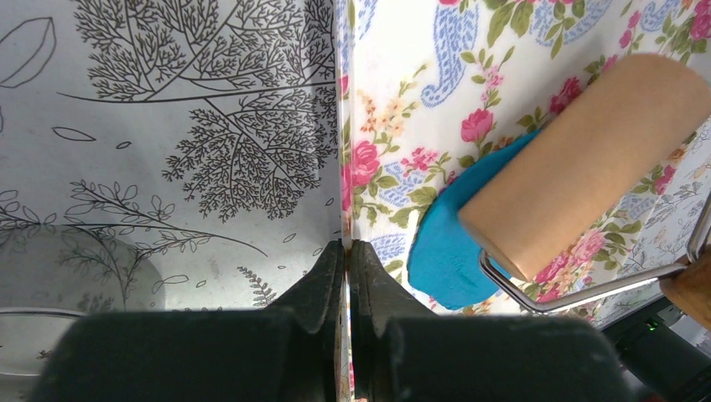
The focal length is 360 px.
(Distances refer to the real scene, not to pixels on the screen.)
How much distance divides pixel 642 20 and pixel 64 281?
0.769 feet

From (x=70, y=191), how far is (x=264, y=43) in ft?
0.228

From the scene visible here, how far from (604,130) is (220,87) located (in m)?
0.137

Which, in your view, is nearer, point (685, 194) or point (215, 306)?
point (215, 306)

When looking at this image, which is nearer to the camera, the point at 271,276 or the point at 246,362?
the point at 246,362

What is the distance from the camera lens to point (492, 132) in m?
0.152

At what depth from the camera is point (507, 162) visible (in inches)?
6.17

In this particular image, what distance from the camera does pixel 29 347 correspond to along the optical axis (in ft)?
0.399

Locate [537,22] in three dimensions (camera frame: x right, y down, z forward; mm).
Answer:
(67, -68, 132)

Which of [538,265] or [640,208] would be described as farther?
[640,208]

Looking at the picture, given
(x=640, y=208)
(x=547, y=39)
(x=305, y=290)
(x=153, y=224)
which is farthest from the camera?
(x=640, y=208)

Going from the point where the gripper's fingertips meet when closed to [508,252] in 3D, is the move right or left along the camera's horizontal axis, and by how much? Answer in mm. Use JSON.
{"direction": "right", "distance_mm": 62}

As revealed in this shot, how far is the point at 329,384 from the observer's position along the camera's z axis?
0.062 meters

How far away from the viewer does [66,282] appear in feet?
0.321

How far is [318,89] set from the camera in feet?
0.380

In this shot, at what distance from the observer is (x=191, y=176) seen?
0.114 meters

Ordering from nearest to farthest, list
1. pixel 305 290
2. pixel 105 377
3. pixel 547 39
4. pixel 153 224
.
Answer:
pixel 105 377 → pixel 305 290 → pixel 153 224 → pixel 547 39

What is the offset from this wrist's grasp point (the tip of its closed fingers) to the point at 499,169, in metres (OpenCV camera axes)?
(0.065, -0.034, 0.011)

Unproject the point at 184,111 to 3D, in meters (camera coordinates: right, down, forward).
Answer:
(-0.050, -0.027, 0.103)

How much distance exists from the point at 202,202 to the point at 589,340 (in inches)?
4.51

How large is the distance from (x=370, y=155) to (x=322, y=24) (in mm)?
47

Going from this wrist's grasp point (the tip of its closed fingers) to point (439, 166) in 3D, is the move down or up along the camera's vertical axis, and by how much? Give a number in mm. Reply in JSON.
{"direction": "up", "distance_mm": 35}

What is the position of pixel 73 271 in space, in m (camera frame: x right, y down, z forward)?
(-0.082, 0.019, 0.103)

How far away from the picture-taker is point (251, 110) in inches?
4.36

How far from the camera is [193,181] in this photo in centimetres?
11.5

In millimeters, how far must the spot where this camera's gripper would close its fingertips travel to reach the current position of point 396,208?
26

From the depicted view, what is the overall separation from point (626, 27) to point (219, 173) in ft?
0.579
